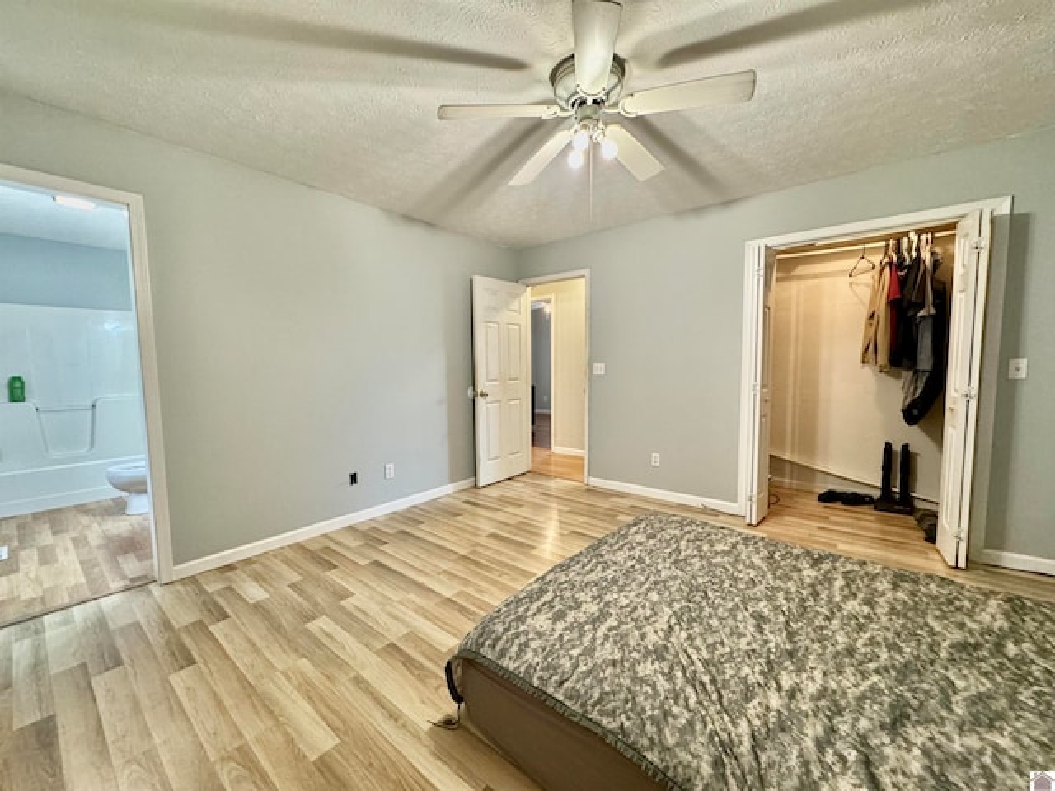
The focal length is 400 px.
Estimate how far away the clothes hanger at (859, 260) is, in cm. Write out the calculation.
Edges: (867, 246), (849, 278)
True size ≈ 32.8 cm
Apparent size = √((867 − 849)² + (278 − 246)²) = 37 px
Depth = focal length × true size ÷ apparent size = 400 × 32.8 ÷ 37 = 354.6 cm
